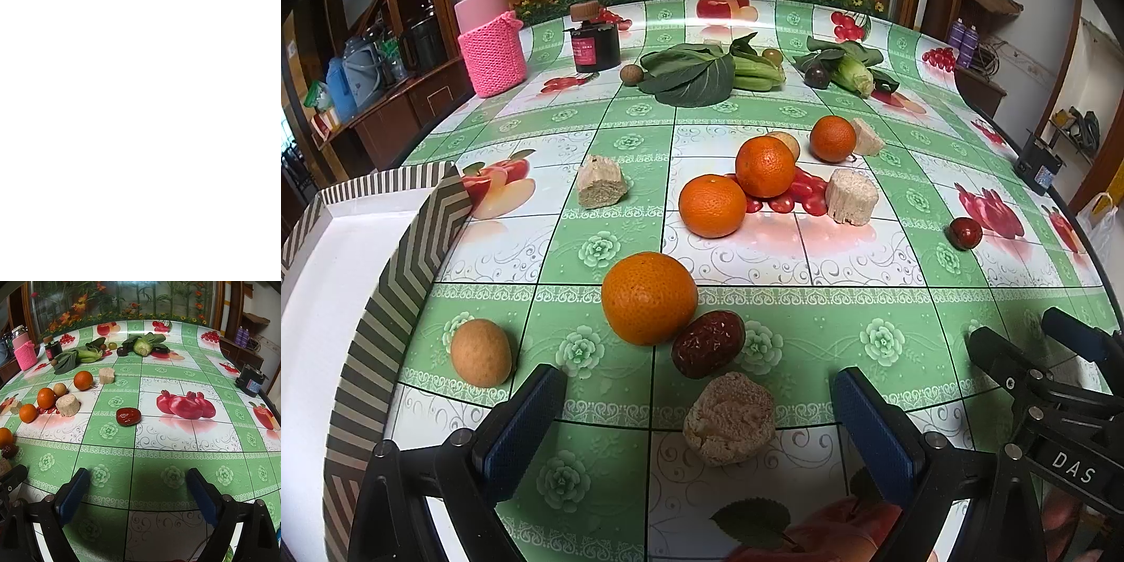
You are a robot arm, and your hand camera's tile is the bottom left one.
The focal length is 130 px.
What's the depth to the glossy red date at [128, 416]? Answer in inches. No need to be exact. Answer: 6
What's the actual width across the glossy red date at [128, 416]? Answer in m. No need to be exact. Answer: 0.03
